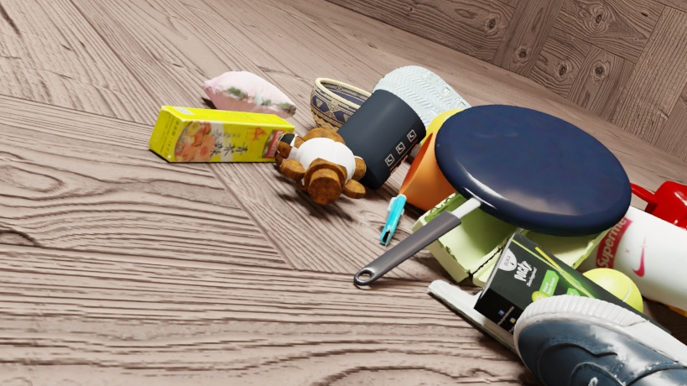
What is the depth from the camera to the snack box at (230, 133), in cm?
69.7
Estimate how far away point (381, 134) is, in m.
0.774
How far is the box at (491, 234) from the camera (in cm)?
71.2
